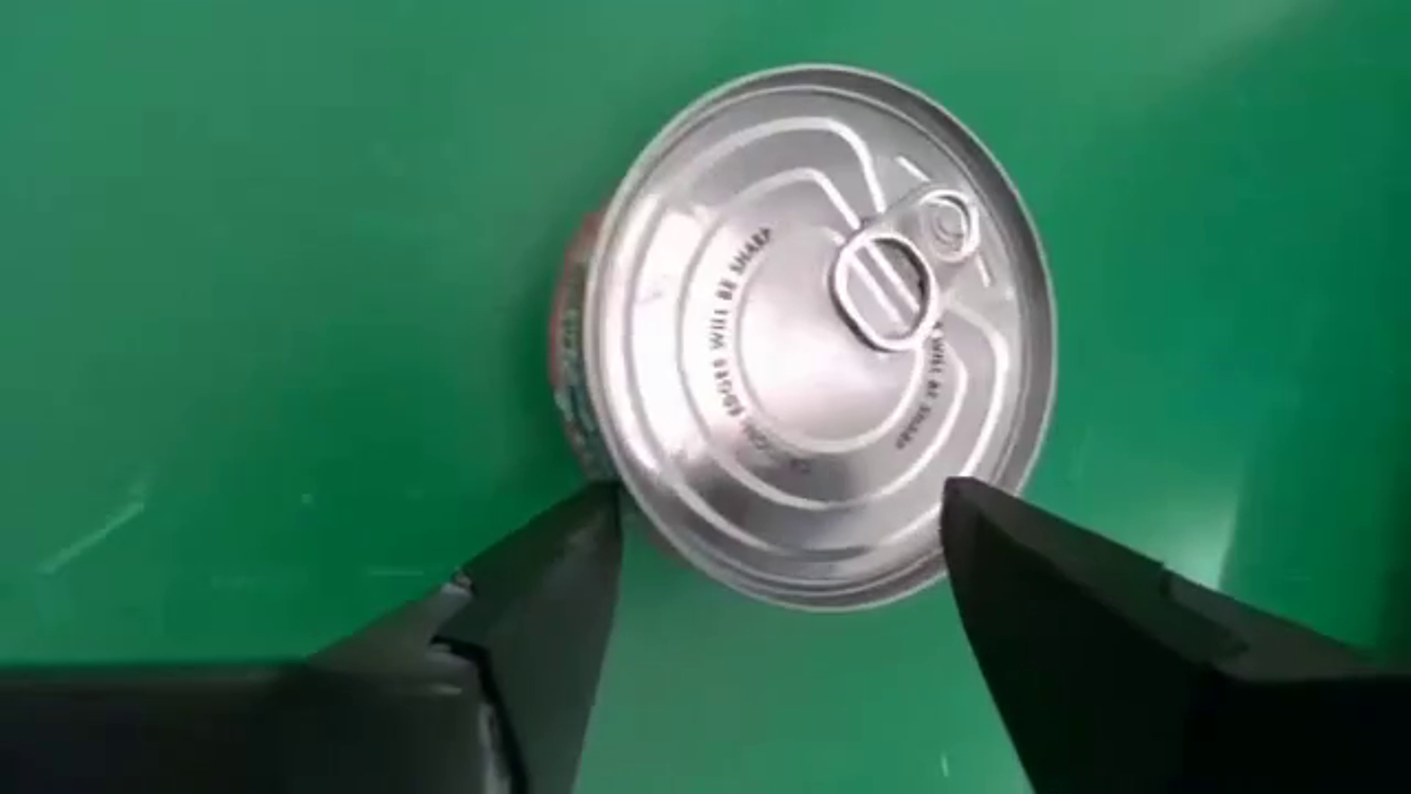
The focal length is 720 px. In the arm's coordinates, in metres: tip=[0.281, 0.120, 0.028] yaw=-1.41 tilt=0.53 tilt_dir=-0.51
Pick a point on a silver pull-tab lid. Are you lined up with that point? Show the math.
Silver pull-tab lid: pixel (805, 334)
Going straight down, the gripper lands at: (774, 517)
Offset right in the picture ≈ 0.003 m
Offset up in the picture ≈ 0.028 m
Picture right, in the arm's axes = (cos(yaw), sin(yaw)) = (cos(-1.41), sin(-1.41)) = (0.160, -0.987)
Picture up, in the arm's axes = (-sin(yaw), cos(yaw)) = (0.987, 0.160)
Move = offset right · picture right + offset up · picture up = 0.003 · (0.160, -0.987) + 0.028 · (0.987, 0.160) = (0.028, 0.002) m
New position = tip + move = (0.281, 0.120) + (0.028, 0.002) = (0.309, 0.122) m
Length of the move = √(0.028² + 0.002²) = 0.028 m
Lined up (within 0.02 m)? 0.028 ≥ 0.02, so no
